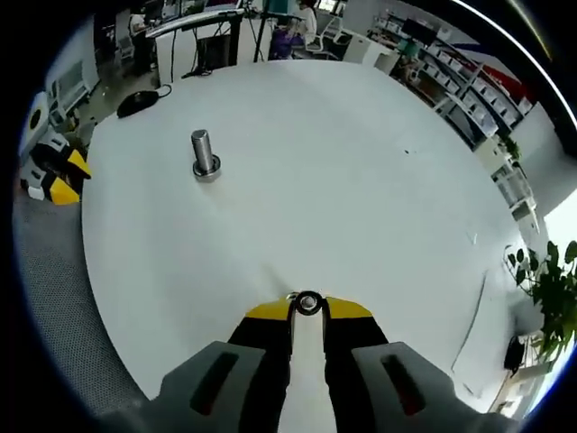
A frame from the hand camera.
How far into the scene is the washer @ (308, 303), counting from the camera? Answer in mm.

I'd estimate 120mm.

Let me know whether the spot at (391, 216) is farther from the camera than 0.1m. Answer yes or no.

yes

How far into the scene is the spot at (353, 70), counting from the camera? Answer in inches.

Close to 22.3in.

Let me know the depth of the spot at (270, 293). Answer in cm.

That's 17.6cm.

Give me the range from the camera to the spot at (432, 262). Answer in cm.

Looks like 23.8cm.

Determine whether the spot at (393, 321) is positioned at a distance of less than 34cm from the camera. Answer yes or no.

yes

